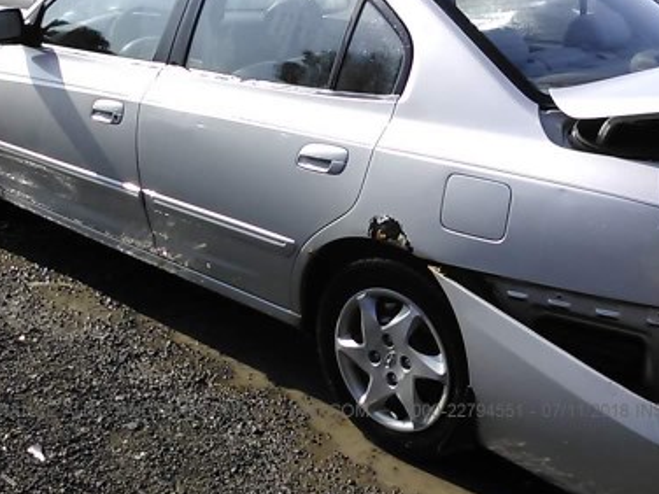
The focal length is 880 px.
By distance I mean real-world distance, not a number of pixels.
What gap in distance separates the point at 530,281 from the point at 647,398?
42 cm

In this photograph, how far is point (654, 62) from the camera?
2866 mm

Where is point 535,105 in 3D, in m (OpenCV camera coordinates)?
(0.58, -0.40, 2.43)

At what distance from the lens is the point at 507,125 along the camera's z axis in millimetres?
2416

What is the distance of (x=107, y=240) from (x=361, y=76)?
1554 mm

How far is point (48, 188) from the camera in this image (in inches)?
160

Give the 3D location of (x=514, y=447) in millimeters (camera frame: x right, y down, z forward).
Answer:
(523, 566, 2470)

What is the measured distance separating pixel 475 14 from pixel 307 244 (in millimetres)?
921

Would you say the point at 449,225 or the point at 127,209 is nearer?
the point at 449,225

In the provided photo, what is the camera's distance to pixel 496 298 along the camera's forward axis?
7.83ft

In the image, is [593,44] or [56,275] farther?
[56,275]

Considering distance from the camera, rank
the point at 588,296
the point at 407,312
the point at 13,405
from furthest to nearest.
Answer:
the point at 13,405, the point at 407,312, the point at 588,296

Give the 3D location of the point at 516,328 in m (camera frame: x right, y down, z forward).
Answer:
(0.51, 0.22, 2.35)

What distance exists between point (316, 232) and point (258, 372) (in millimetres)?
859

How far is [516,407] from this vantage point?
2.40 metres

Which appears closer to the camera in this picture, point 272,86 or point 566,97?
point 566,97

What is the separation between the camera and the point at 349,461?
2.91 m

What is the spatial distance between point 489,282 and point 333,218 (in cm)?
60

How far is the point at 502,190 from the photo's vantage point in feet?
7.66

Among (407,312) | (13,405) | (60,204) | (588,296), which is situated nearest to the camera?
(588,296)

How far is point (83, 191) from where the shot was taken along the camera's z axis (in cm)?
385

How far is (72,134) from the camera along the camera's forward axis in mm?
3795

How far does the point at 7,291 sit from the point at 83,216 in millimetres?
567
